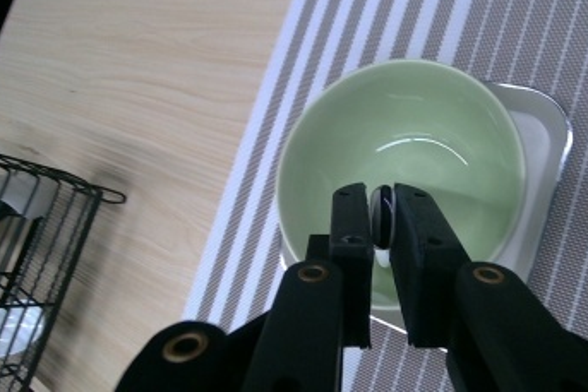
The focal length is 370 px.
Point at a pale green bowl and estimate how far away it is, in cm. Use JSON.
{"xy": [408, 124], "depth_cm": 22.1}
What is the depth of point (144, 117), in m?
0.37
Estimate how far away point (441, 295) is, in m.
0.08
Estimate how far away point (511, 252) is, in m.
0.21
